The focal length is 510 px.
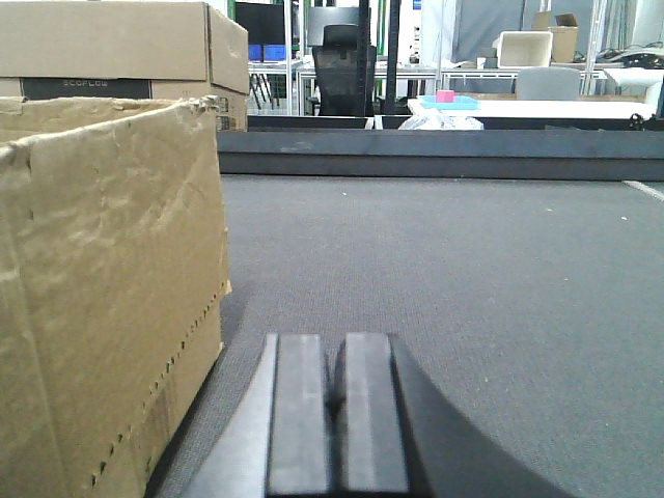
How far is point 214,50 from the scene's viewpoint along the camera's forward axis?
0.94m

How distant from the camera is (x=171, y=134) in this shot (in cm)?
28.6

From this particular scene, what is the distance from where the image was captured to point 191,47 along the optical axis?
90.8cm

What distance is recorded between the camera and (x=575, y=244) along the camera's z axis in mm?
617

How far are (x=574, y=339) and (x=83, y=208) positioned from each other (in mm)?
377

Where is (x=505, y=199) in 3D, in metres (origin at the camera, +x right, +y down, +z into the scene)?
(0.275, -0.052, 0.797)

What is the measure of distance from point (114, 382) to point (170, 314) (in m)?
0.07

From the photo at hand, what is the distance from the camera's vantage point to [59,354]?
0.627 feet

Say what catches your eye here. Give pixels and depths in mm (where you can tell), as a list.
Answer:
- bench [467,292]: 501 mm
- black office chair [342,62]
- dented open box [105,292]: 221 mm

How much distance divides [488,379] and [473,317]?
8.9 centimetres

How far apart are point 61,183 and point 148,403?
0.434ft

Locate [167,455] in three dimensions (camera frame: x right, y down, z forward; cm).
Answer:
(-9.4, 13.1, 30.5)

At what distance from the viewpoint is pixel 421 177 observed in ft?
3.05

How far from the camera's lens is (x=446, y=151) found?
93.1cm

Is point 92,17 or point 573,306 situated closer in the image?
point 573,306

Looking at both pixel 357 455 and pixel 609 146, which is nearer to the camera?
pixel 357 455

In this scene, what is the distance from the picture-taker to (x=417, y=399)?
89 millimetres

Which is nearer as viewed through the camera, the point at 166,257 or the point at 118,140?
the point at 118,140
